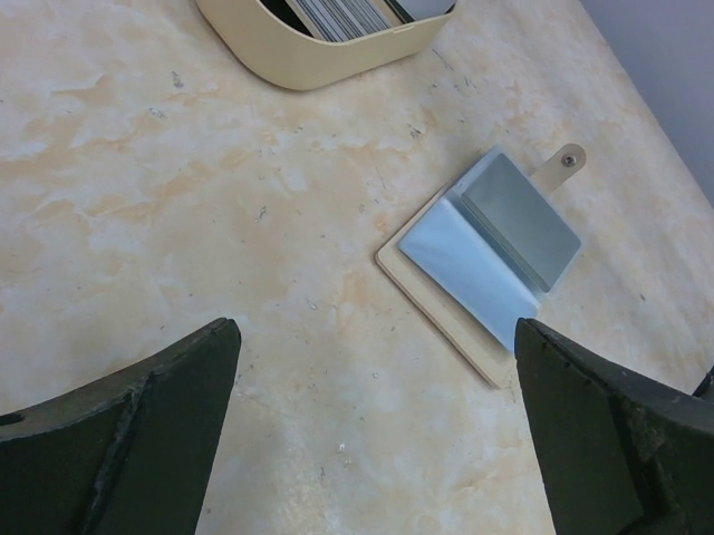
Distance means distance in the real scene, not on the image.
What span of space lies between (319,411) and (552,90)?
1.362 feet

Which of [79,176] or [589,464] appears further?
[79,176]

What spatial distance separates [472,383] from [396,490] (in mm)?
76

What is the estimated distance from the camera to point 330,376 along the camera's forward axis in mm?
225

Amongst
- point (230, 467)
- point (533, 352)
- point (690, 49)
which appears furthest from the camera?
point (690, 49)

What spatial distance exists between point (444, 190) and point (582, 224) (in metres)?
0.155

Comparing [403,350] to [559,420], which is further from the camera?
[403,350]

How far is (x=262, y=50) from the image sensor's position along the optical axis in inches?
10.15

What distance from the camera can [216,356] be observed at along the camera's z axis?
0.426ft

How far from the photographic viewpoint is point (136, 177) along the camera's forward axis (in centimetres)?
21.7

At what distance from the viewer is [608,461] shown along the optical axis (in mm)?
88

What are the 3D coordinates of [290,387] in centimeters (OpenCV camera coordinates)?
(-2.9, 5.3, 21.3)

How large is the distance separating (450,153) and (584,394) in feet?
0.880

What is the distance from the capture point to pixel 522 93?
1.441ft

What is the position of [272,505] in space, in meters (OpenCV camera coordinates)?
(-0.033, 0.093, 0.190)

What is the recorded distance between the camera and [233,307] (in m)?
0.215

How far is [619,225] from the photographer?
432 millimetres
